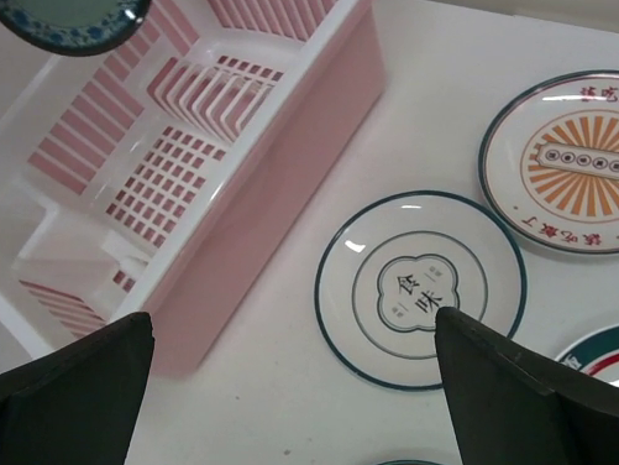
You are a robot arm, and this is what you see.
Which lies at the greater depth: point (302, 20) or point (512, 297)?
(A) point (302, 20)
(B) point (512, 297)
A

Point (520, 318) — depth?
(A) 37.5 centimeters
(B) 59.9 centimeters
A

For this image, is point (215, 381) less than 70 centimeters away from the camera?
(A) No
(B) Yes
B

